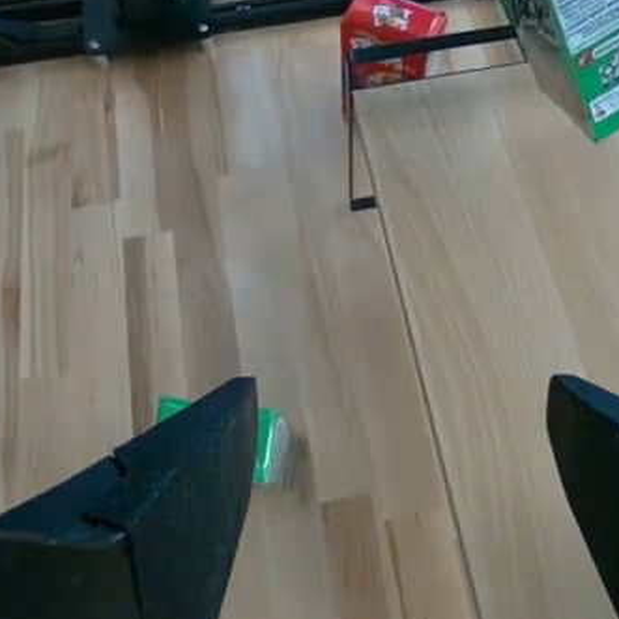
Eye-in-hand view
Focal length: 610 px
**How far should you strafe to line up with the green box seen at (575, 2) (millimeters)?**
My estimate is 92 millimeters right.

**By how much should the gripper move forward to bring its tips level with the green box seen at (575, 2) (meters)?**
The green box seen at (575, 2): 0.21 meters.

